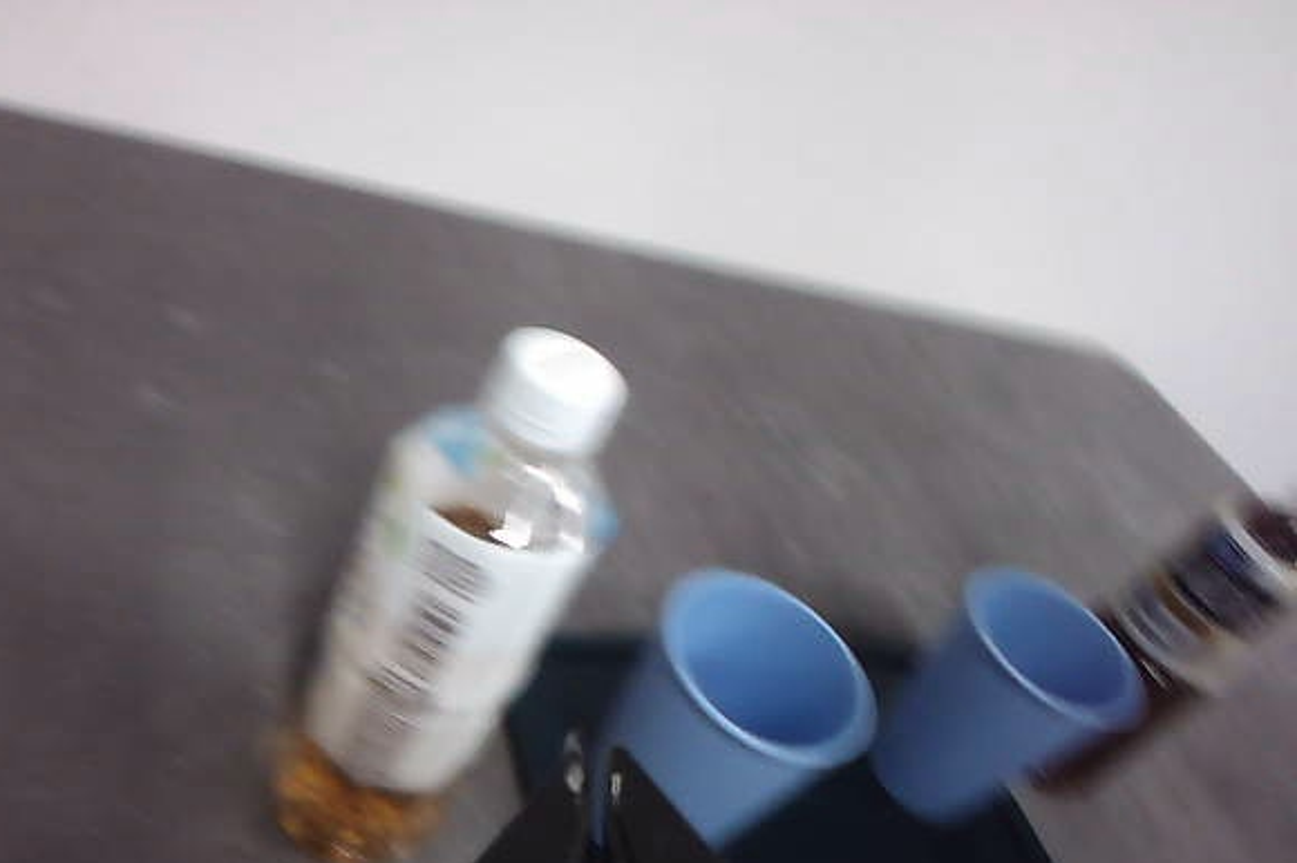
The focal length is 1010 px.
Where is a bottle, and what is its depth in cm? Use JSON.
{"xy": [488, 513], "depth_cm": 26.4}
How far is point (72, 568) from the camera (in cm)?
41.0
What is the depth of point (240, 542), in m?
0.453
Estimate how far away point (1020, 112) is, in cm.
83.5
